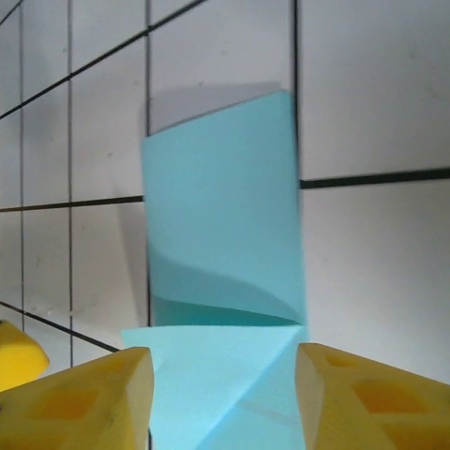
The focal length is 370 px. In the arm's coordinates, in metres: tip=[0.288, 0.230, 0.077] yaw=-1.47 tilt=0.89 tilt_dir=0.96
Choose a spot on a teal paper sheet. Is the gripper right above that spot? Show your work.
Teal paper sheet: pixel (221, 171)
Spot straight below the gripper: (340, 325)
Gap right in the picture ≈ -0.055 m
Gap up in the picture ≈ 0.069 m
Picture right, in the arm's axes = (cos(yaw), sin(yaw)) = (cos(-1.47), sin(-1.47)) = (0.101, -0.995)
Picture up, in the arm's axes = (-sin(yaw), cos(yaw)) = (0.995, 0.101)
Move = gap right × picture right + gap up × picture up = -0.055 × (0.101, -0.995) + 0.069 × (0.995, 0.101) = (0.063, 0.062) m
Goal = tip + move = (0.288, 0.230) + (0.063, 0.062) = (0.351, 0.292) m
Length of the move = √(0.063² + 0.062²) = 0.088 m
Lined up (within 0.02 m)? 0.088 ≥ 0.02, so no
